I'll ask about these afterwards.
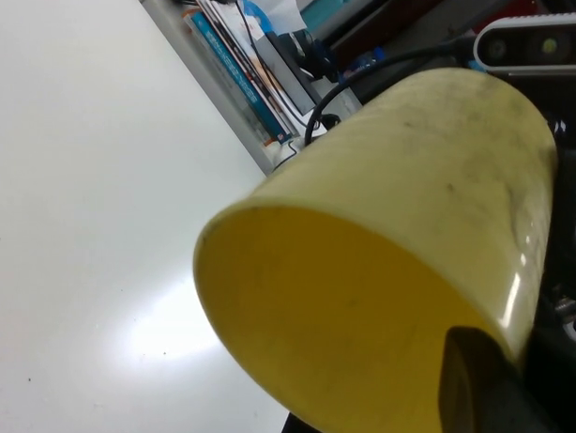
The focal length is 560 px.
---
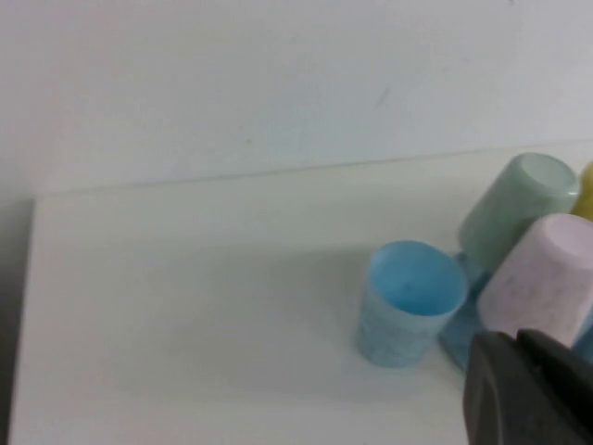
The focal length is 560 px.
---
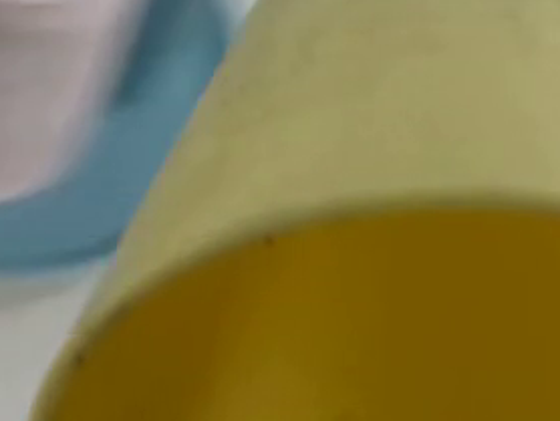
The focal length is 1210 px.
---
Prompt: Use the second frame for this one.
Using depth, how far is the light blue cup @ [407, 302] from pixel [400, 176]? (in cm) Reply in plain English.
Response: 23.4 cm or so.

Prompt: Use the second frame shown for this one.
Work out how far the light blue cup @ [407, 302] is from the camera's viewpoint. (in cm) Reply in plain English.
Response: 48.9 cm from the camera.

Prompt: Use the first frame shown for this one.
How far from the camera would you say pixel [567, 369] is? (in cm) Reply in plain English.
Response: 9.5 cm.

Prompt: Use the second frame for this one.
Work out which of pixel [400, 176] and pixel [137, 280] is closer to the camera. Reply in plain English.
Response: Pixel [137, 280] is the nearer one.

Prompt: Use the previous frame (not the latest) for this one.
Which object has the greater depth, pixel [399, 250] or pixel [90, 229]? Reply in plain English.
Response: Pixel [90, 229] is deeper.

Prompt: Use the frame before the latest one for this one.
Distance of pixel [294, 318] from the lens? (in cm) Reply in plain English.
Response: 51.0 cm from the camera.

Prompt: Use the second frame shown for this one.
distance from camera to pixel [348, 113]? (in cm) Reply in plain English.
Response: 63.5 cm from the camera.

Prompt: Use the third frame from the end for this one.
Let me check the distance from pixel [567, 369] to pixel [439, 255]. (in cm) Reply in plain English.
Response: I'd say 2.8 cm.

